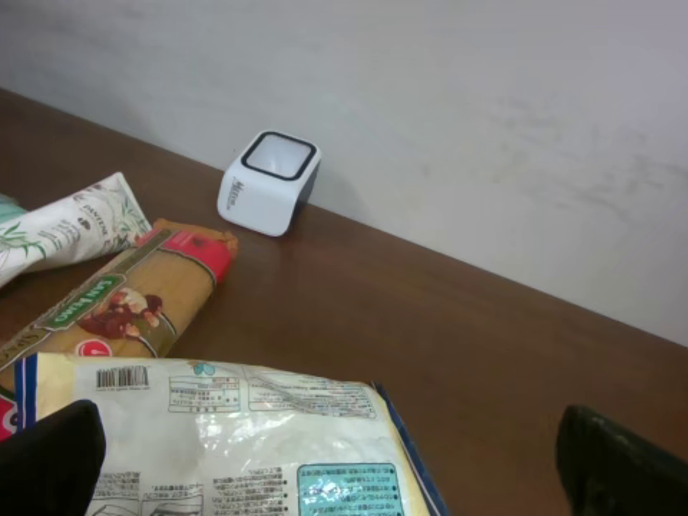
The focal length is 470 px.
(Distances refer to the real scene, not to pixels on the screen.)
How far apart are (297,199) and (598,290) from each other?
1.300 ft

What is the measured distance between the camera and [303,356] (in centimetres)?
38.3

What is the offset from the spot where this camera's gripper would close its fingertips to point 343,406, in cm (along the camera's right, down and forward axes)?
(0.3, 5.9, 19.9)

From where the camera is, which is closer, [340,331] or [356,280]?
[340,331]

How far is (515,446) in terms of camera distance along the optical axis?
1.174 ft

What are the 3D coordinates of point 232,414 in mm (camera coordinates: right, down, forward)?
(-63, 88, 259)

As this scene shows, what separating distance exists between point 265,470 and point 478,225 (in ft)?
1.471

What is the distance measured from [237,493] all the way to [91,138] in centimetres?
60.8

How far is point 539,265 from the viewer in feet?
1.992

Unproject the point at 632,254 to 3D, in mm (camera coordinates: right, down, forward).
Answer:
(348, -4, 568)

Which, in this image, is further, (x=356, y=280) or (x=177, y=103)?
(x=177, y=103)

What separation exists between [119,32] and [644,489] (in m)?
0.772

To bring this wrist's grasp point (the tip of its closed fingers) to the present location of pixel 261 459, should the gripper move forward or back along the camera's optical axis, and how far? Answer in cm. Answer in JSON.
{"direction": "forward", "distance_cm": 15.8}

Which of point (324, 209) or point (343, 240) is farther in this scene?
point (324, 209)

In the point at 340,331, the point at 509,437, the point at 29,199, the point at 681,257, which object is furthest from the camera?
the point at 681,257

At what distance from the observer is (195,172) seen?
65.7 centimetres

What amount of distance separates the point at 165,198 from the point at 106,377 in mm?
360

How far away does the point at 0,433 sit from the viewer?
0.221m

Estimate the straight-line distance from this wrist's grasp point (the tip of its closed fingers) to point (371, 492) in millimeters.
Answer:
189

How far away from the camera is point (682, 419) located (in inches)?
17.80

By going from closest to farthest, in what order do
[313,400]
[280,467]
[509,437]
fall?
[280,467] → [313,400] → [509,437]

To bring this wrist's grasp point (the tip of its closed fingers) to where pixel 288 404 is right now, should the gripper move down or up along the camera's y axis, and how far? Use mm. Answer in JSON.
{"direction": "down", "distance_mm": 53}

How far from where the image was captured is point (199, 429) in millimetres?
249

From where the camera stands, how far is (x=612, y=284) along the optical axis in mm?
590

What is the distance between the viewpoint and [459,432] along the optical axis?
35.5 centimetres

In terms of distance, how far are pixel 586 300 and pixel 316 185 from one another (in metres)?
0.388

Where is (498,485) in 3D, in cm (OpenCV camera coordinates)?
(10.6, 15.6, 32.2)
